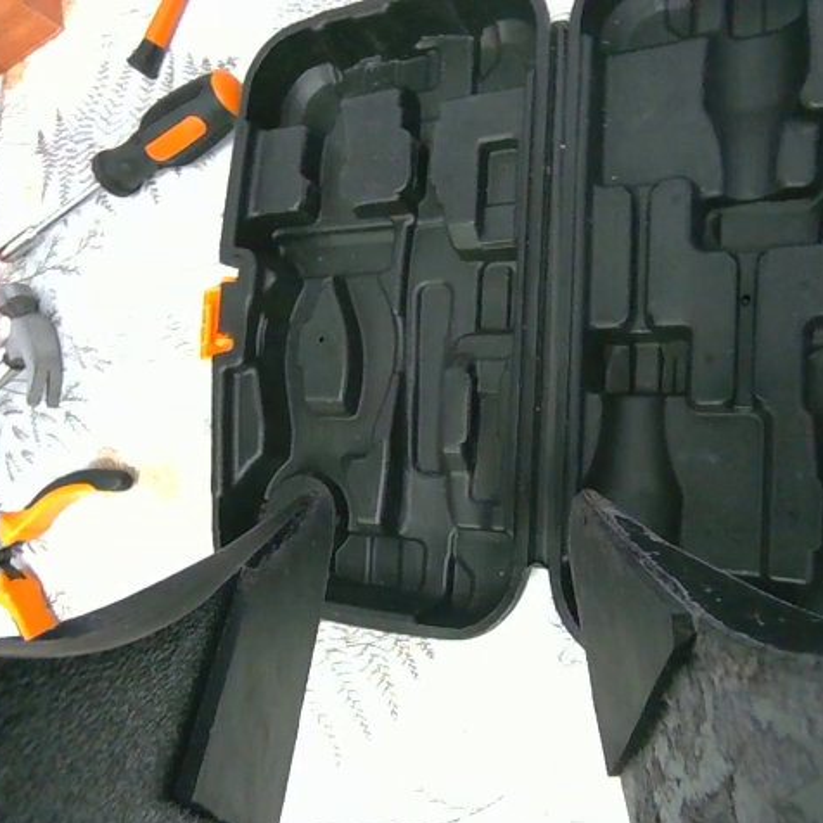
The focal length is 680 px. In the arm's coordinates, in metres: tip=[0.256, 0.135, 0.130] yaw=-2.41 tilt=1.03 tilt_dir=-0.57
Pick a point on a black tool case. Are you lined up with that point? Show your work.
Black tool case: pixel (656, 255)
Spot straight below the gripper: (574, 499)
Offset right in the image ≈ 0.032 m
Offset up in the image ≈ 0.084 m
Image right, in the arm's axes = (cos(yaw), sin(yaw)) = (cos(-2.41), sin(-2.41)) = (-0.744, -0.668)
Image up, in the arm's axes = (-sin(yaw), cos(yaw)) = (0.668, -0.744)
Move = offset right × image right + offset up × image up = 0.032 × (-0.744, -0.668) + 0.084 × (0.668, -0.744) = (0.032, -0.084) m
Target = tip + move = (0.256, 0.135) + (0.032, -0.084) = (0.288, 0.051) m
Length of the move = √(0.032² + (-0.084)²) = 0.090 m
Lined up (within 0.02 m)? 0.090 ≥ 0.02, so no
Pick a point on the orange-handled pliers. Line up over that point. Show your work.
Orange-handled pliers: pixel (18, 588)
Spot straight below the gripper: (574, 499)
Offset right in the image ≈ -0.310 m
Offset up in the image ≈ -0.051 m
Image right, in the arm's axes = (cos(yaw), sin(yaw)) = (cos(-2.41), sin(-2.41)) = (-0.744, -0.668)
Image up, in the arm's axes = (-sin(yaw), cos(yaw)) = (0.668, -0.744)
Move = offset right × image right + offset up × image up = -0.310 × (-0.744, -0.668) + (-0.051) × (0.668, -0.744) = (0.197, 0.245) m
Target = tip + move = (0.256, 0.135) + (0.197, 0.245) = (0.453, 0.380) m
Length of the move = √(0.197² + 0.245²) = 0.314 m
Lined up before the move (within 0.02 m)? 0.314 ≥ 0.02, so no
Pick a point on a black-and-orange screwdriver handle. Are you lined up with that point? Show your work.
Black-and-orange screwdriver handle: pixel (182, 128)
Spot straight below the gripper: (574, 499)
Offset right in the image ≈ -0.184 m
Offset up in the image ≈ 0.176 m
Image right, in the arm's axes = (cos(yaw), sin(yaw)) = (cos(-2.41), sin(-2.41)) = (-0.744, -0.668)
Image up, in the arm's axes = (-sin(yaw), cos(yaw)) = (0.668, -0.744)
Move = offset right × image right + offset up × image up = -0.184 × (-0.744, -0.668) + 0.176 × (0.668, -0.744) = (0.254, -0.008) m
Target = tip + move = (0.256, 0.135) + (0.254, -0.008) = (0.510, 0.127) m
Length of the move = √(0.254² + (-0.008)²) = 0.254 m
Lined up (within 0.02 m)? 0.254 ≥ 0.02, so no
